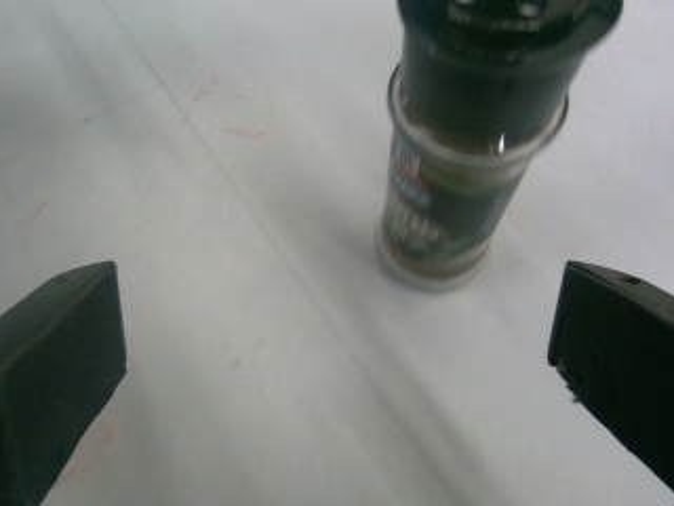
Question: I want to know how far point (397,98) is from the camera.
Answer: 11.4 cm.

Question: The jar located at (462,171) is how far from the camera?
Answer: 11.3 cm.

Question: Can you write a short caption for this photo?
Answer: A spice jar with a dark cap stands on a pale surface near a gripper's two fingers.

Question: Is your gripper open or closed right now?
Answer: My gripper is open, with its two fingers spread wide apart.

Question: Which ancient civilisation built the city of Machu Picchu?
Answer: The Inca

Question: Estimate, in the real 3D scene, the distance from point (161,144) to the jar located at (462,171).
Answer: 15.5 cm.

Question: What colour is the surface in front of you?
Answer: The surface is white or pale grey.

